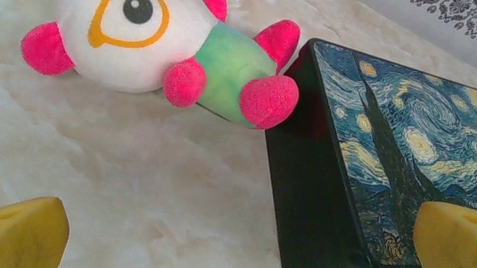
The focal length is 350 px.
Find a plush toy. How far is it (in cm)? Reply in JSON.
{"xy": [134, 29], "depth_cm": 23.4}
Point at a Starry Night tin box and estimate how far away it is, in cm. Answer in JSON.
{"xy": [382, 138], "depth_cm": 25.4}
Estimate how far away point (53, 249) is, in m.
0.09
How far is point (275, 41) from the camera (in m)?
0.31
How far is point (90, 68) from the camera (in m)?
0.23
